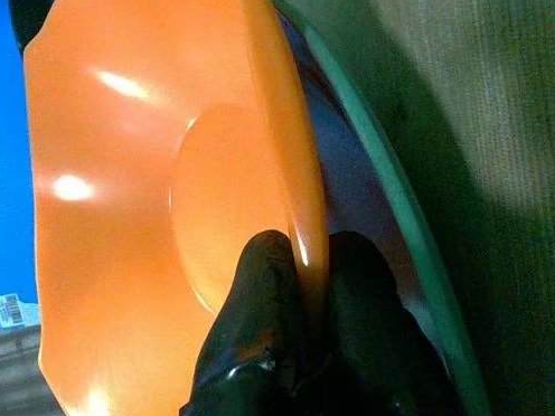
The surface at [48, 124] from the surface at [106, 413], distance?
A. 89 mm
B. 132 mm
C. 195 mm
B.
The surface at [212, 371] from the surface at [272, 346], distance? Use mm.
9 mm
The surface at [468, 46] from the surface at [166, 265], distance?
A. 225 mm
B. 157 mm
B.
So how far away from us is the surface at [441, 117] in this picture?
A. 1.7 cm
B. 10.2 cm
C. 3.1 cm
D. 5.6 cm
B.
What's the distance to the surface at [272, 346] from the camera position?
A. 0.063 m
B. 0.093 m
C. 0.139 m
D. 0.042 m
A.
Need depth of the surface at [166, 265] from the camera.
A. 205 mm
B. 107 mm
A.
